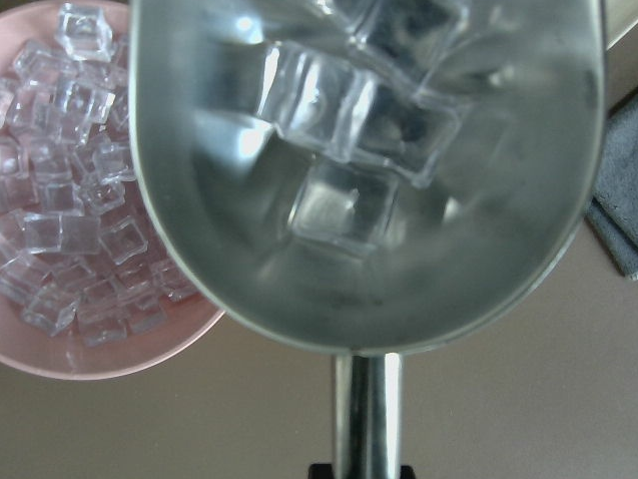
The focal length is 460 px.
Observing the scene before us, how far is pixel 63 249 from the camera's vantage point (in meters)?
0.284

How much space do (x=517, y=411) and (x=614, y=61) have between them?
27.3 cm

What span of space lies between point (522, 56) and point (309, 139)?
5.7 cm

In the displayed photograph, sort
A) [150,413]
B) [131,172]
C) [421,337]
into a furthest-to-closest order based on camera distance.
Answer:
[150,413]
[131,172]
[421,337]

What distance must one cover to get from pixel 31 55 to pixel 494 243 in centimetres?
27.4

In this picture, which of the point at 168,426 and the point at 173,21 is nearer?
the point at 173,21

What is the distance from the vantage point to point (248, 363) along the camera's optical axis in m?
0.349

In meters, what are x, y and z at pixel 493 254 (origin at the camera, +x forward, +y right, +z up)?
(0.117, 0.044, -0.004)

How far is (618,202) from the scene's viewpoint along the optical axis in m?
0.340

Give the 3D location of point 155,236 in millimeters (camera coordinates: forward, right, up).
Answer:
(299, -105, 2)

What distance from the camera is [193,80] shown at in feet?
0.378

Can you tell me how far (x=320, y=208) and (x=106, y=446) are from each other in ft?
1.072

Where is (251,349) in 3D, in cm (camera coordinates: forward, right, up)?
(34.8, -5.0, -8.2)

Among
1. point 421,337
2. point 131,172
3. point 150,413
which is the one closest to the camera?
point 421,337

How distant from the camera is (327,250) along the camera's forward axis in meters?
0.118

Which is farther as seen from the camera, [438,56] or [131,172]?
[131,172]

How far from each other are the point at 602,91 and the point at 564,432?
328mm

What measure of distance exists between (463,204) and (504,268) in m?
0.019

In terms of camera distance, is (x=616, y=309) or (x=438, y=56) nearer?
(x=438, y=56)

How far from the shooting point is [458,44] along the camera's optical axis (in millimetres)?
116

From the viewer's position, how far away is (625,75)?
34.2 cm

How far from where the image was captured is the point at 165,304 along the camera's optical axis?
0.296 metres

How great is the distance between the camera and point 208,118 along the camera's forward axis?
0.383 ft
